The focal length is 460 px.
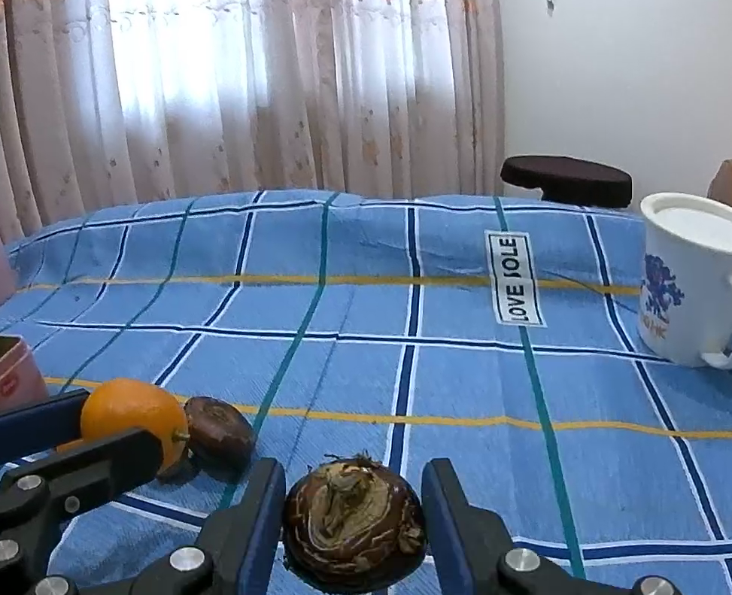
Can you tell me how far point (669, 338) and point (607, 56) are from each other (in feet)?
7.494

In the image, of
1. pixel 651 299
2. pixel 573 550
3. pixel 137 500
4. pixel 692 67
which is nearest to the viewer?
pixel 573 550

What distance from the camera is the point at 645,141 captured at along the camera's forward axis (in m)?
1.923

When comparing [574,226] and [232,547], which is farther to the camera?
[574,226]

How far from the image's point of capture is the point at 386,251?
0.380 m

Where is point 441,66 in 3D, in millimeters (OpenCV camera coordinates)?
(343, -1056, 1898)

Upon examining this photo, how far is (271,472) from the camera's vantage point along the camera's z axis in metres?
0.106

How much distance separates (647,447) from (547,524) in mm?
81

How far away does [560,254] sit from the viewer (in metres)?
0.350

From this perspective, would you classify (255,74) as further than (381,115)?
No

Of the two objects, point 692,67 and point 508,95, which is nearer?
point 692,67

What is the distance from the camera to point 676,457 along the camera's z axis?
0.188m

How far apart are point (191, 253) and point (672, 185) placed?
2.322 metres

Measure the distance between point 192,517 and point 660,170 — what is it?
245.9 cm

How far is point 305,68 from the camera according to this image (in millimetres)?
1363

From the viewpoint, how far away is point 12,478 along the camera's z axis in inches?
3.43

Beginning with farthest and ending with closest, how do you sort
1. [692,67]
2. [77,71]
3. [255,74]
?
[692,67], [255,74], [77,71]

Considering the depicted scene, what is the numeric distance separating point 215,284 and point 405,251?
168mm

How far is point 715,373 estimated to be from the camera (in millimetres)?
244

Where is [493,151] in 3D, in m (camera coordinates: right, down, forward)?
(0.667, -0.779, 2.294)

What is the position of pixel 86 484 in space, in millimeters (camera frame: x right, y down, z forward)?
(-74, 48, 99)

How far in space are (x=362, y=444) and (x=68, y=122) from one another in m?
1.146

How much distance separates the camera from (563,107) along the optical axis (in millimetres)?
2129
